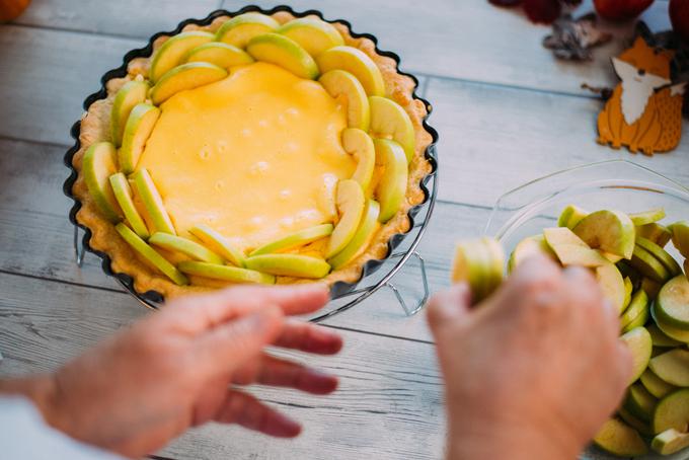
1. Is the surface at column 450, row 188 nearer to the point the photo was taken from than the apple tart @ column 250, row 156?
No
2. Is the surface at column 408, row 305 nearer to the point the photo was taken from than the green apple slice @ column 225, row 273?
No
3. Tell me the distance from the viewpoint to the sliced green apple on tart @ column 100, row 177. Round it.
About 74 centimetres
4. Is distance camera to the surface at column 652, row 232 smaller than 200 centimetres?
Yes
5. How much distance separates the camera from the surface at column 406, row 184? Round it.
About 76 centimetres
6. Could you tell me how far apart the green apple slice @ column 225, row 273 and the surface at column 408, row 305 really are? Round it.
About 20 centimetres
